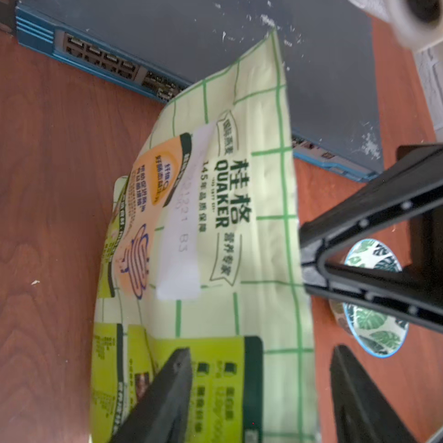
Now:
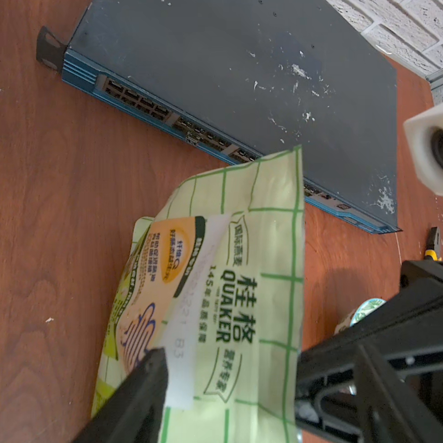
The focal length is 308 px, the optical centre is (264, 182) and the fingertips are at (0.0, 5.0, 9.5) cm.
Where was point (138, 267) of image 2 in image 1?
[125, 205]
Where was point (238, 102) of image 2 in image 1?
[208, 54]
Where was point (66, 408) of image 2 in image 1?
[63, 366]
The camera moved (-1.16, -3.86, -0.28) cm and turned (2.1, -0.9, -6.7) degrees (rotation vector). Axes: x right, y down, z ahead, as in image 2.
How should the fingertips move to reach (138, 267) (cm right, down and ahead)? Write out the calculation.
Match in image 1: (125, 205)
Lens distortion: small
Without the rotation = (125, 205) rotated by (-2.1, 0.9, 6.7) degrees = (128, 200)
Disparity in y = 200 - 267 = -67 px
Pixels from centre = 200 - 182 = 18 px
Depth = (focal length · move down - pixels from centre · move ahead) / disparity = (308 · (-3.86) - 18 · (-0.28)) / (-67) = (-1188.88 - (-5.04)) / (-67) = -1183.84 / (-67) = 17.7 cm
Right of the camera ≈ -7.2 cm
Down from the camera ≈ 4.5 cm
From the fingertips = (right, down, depth) - fingertips = (-7.2, 4.5, 17.7) - (0.0, 5.0, 9.5) = (-7.2, -0.5, 8.2) cm
If I closed now, would that point be between the fingertips? no
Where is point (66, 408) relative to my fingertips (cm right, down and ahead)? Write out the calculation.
Match in image 1: (63, 366)
Lens distortion: small
Without the rotation = (63, 366) rotated by (-2.1, 0.9, 6.7) degrees = (45, 355)
Disparity in y = 355 - 408 = -53 px
Pixels from centre = 355 - 182 = 173 px
Depth = (focal length · move down - pixels from centre · move ahead) / disparity = (308 · (-3.86) - 173 · (-0.28)) / (-53) = (-1188.88 - (-48.44)) / (-53) = -1140.44 / (-53) = 21.5 cm
Right of the camera ≈ -13.8 cm
Down from the camera ≈ 14.8 cm
From the fingertips = (right, down, depth) - fingertips = (-13.8, 14.8, 21.5) - (0.0, 5.0, 9.5) = (-13.8, 9.8, 12.0) cm
If I closed now, would that point be between the fingertips? no
